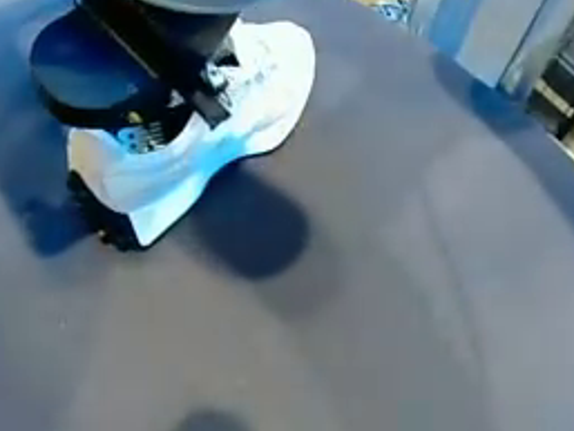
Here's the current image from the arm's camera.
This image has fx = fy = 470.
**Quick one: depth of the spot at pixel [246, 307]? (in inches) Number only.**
15

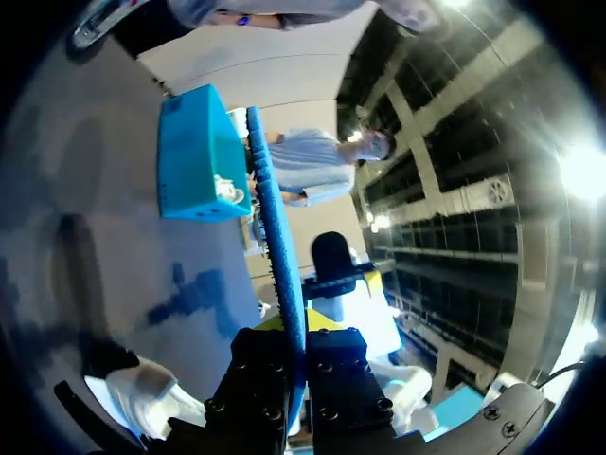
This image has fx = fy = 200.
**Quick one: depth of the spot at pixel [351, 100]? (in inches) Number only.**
201

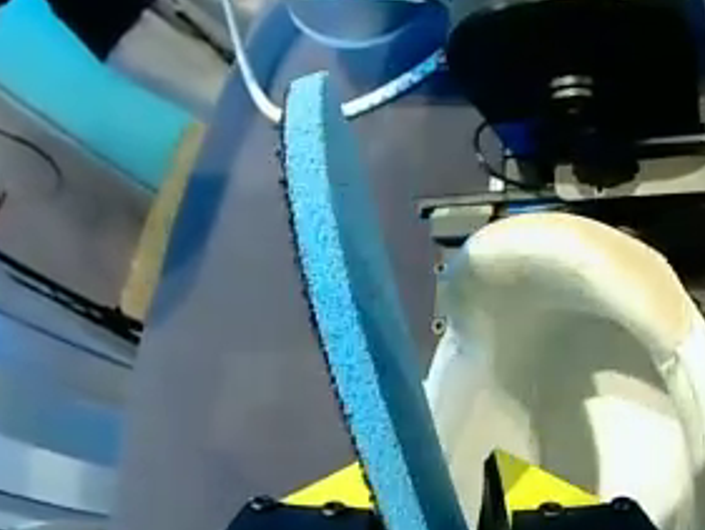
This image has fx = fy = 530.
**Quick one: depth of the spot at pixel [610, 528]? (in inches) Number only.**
3

